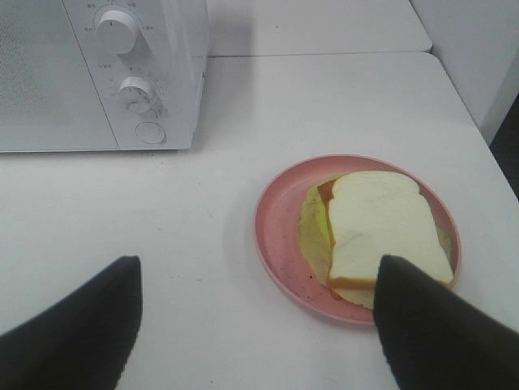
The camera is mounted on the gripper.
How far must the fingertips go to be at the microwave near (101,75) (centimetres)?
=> 39.2 centimetres
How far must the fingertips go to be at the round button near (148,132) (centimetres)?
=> 41.6 centimetres
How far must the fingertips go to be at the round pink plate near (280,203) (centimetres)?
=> 35.0 centimetres
